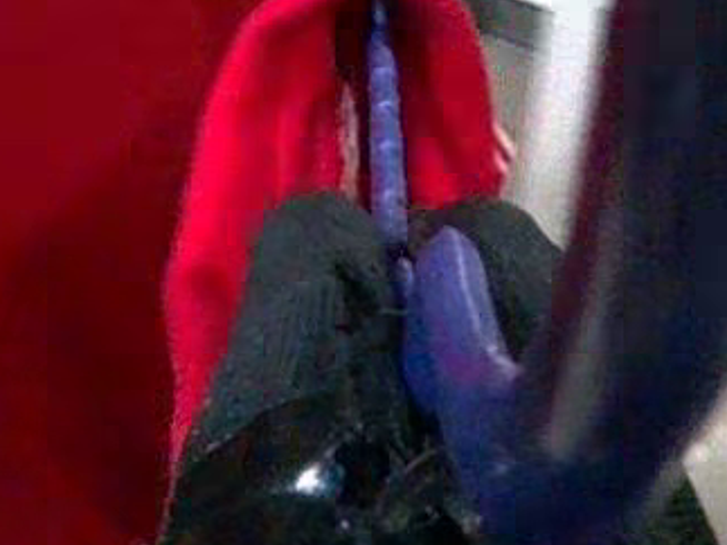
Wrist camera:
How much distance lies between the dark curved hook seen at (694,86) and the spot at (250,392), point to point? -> 3.5 centimeters
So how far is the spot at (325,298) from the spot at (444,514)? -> 1.8 centimeters
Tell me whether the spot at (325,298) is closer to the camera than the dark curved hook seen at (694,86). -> no
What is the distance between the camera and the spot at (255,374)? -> 6.6 centimeters
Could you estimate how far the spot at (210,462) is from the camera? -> 6.3 centimeters
